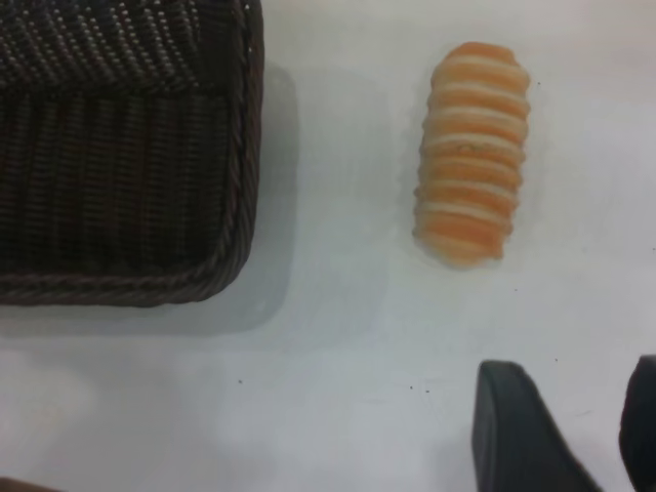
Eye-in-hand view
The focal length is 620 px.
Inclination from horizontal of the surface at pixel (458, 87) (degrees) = 15
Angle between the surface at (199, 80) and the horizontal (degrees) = 63
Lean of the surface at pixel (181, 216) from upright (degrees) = 88
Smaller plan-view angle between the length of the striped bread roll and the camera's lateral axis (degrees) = 80
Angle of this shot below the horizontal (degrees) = 71
